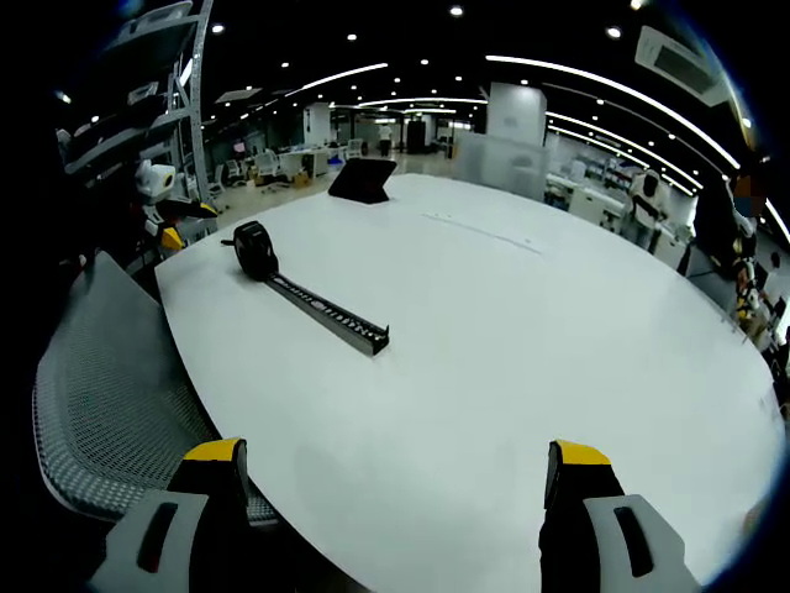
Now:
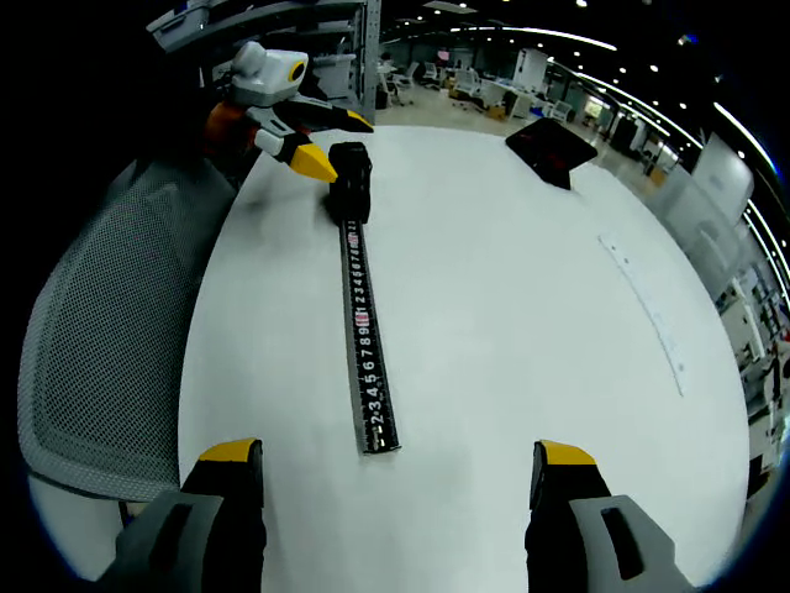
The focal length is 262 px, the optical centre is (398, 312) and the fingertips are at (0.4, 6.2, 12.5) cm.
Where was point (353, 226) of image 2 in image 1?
[275, 275]
